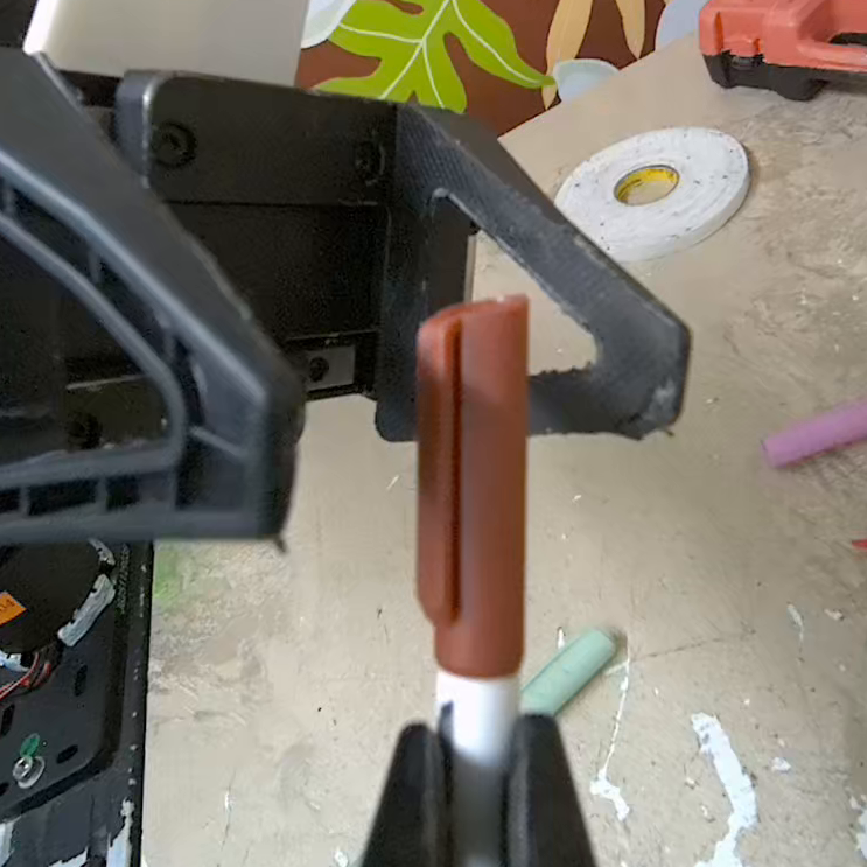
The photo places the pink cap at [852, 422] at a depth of 32 cm.
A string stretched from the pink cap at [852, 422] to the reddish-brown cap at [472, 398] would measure 28 cm.
